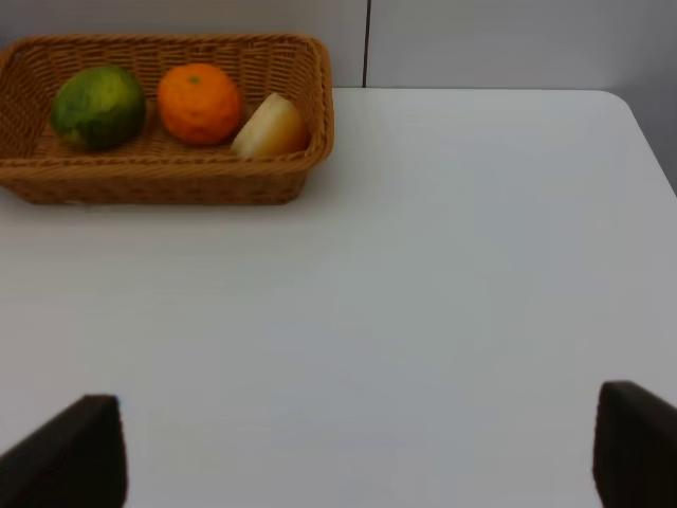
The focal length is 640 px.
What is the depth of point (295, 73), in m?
0.618
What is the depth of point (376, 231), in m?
0.532
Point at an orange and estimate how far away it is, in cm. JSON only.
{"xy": [198, 97], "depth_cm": 54.4}
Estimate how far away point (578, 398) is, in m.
0.425
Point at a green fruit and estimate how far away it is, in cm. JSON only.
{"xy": [99, 105], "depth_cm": 52.6}
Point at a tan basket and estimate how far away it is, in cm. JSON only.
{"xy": [156, 169], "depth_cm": 47.5}
